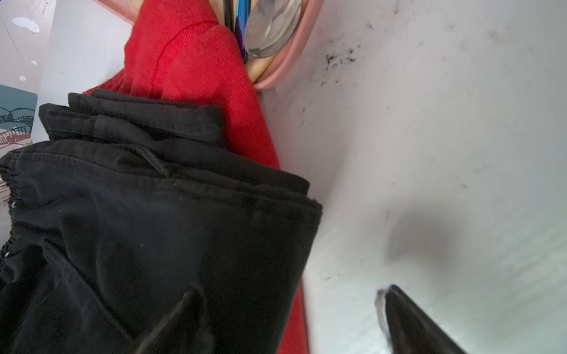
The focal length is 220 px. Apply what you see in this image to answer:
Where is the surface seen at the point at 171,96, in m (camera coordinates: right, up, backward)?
(-0.072, 0.048, -0.144)

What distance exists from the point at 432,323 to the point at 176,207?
0.107 m

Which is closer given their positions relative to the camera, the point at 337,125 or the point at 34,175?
the point at 337,125

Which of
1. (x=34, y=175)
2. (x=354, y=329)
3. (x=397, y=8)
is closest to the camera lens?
(x=397, y=8)

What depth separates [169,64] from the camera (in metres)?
0.139

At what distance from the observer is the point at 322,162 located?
13.2cm

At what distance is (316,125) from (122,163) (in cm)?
11.4

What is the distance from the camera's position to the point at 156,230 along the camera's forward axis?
11.4cm

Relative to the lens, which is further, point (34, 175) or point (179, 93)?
point (34, 175)

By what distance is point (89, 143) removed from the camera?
149 mm

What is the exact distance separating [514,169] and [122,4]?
33.5cm

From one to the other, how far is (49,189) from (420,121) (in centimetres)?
24.0

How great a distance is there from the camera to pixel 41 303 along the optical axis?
14.3 centimetres

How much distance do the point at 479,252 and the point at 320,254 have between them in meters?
0.076

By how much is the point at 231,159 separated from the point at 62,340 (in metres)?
0.135

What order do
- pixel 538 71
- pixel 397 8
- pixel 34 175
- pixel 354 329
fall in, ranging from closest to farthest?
pixel 538 71, pixel 397 8, pixel 354 329, pixel 34 175

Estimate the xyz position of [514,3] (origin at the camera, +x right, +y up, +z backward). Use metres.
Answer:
(0.092, 0.065, -0.084)

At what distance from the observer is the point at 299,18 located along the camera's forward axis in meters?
0.120

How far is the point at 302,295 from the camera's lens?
0.475 ft

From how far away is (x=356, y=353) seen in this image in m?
0.129

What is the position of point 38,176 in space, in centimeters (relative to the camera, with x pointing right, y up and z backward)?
(-17.3, 0.0, -16.3)

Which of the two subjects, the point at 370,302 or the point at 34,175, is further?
the point at 34,175

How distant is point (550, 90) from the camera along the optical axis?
8.1 cm
